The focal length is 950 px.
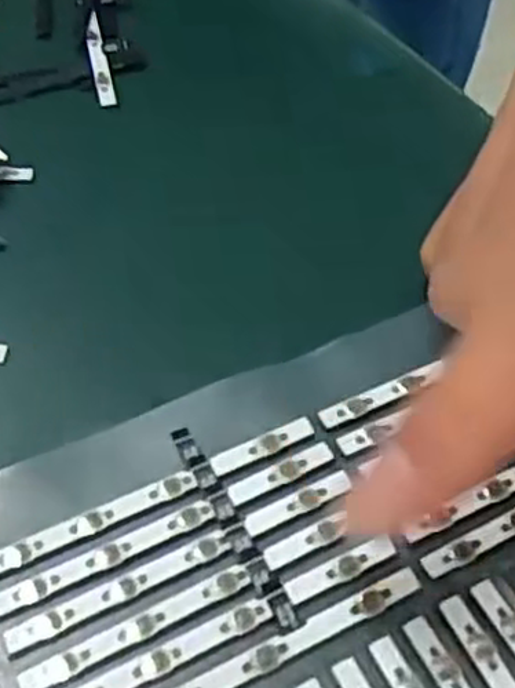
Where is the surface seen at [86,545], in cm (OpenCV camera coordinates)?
(-2.8, 3.2, 15.7)

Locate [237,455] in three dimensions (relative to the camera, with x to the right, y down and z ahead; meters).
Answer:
(-0.003, 0.019, 0.168)

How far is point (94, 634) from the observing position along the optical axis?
5.78 inches

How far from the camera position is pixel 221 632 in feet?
0.486

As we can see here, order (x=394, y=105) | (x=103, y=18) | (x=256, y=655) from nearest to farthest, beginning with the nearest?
(x=256, y=655) → (x=394, y=105) → (x=103, y=18)

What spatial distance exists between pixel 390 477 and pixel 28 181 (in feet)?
0.390

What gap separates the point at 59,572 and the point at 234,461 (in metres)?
0.034

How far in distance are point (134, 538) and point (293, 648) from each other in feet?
0.103

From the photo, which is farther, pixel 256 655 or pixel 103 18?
pixel 103 18

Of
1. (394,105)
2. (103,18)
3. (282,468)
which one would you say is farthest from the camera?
(103,18)

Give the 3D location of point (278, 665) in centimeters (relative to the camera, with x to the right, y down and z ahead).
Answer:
(0.3, 4.8, 14.6)

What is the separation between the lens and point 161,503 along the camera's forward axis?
0.162 metres

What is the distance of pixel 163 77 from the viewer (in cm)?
24.0

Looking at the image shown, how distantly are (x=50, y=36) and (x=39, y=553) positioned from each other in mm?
150

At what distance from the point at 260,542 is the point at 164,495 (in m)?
0.019

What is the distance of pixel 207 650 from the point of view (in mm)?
146

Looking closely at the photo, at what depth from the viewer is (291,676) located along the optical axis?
0.145 metres

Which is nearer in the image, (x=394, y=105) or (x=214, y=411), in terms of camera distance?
(x=214, y=411)

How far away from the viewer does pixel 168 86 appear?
9.40 inches

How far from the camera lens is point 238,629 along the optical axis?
14.9cm

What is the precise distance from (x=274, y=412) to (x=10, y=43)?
0.444 feet

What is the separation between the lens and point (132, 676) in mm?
143

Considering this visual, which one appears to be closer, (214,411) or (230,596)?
(230,596)
